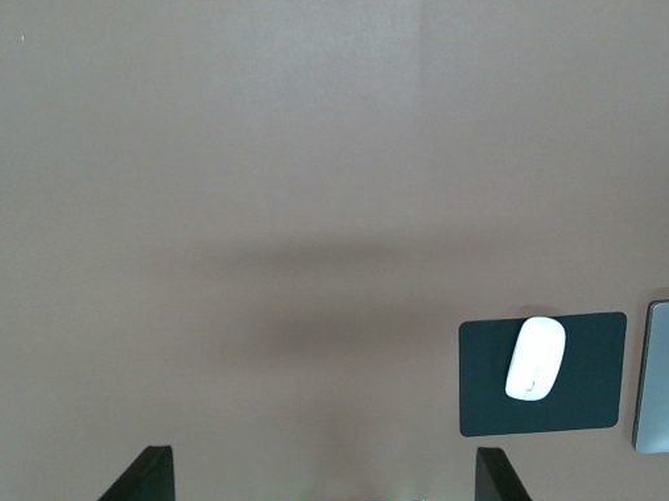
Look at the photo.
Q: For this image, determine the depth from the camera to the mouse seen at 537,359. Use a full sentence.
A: Looking through the camera, the mouse seen at 537,359 is about 61.1 centimetres away.
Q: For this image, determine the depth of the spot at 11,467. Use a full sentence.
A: Looking through the camera, the spot at 11,467 is about 69.5 centimetres away.
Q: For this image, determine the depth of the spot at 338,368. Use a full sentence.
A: Looking through the camera, the spot at 338,368 is about 64.0 centimetres away.
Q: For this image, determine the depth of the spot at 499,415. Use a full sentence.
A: Looking through the camera, the spot at 499,415 is about 64.8 centimetres away.
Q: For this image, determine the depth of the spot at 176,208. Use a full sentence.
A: Looking through the camera, the spot at 176,208 is about 59.5 centimetres away.
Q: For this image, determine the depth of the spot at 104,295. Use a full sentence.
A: Looking through the camera, the spot at 104,295 is about 62.6 centimetres away.
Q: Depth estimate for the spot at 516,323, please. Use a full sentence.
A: Along the camera's viewing axis, the spot at 516,323 is 61.4 centimetres out.
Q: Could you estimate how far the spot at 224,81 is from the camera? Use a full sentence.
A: From where the picture was taken, the spot at 224,81 is about 55.7 centimetres away.
